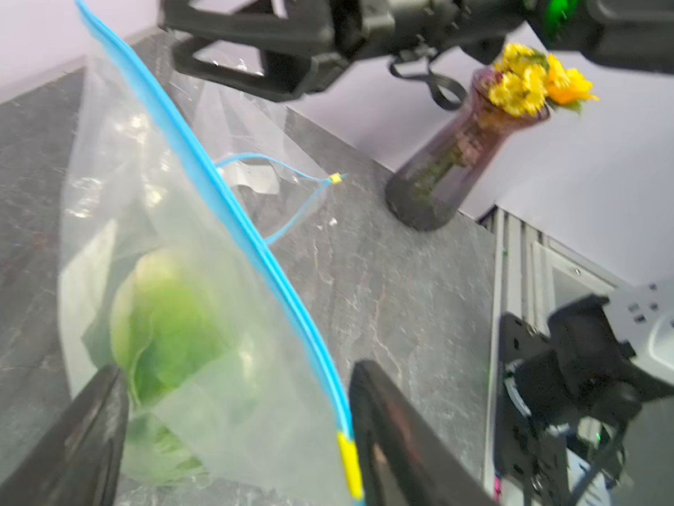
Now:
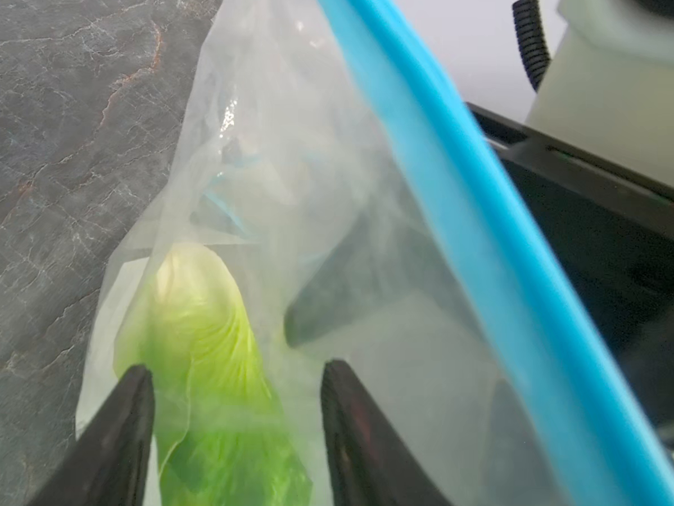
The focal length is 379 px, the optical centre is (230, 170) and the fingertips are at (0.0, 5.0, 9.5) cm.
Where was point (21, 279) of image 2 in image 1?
[45, 304]
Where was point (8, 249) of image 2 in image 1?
[33, 285]
